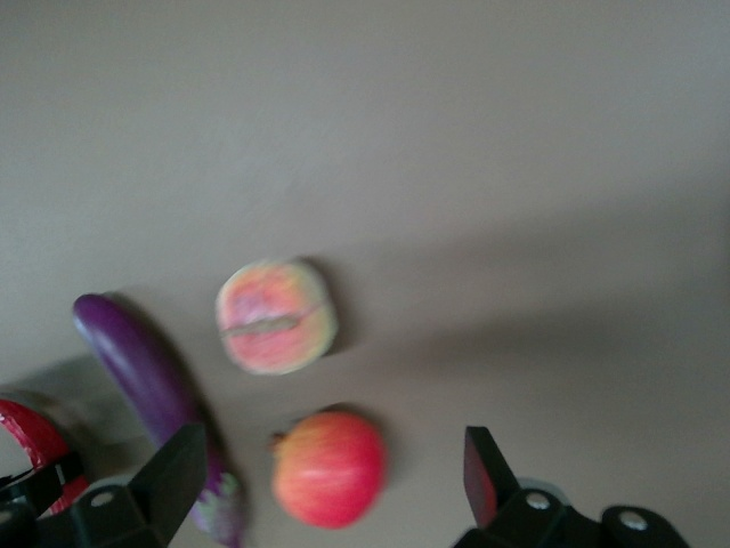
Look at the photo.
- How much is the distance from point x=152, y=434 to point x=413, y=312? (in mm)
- 217 mm
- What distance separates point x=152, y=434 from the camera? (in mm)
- 330 mm
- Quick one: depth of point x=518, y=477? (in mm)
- 333 mm
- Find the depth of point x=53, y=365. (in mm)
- 372 mm
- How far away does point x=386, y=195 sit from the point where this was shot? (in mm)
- 313 mm
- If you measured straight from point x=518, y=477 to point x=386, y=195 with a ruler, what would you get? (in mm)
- 234 mm
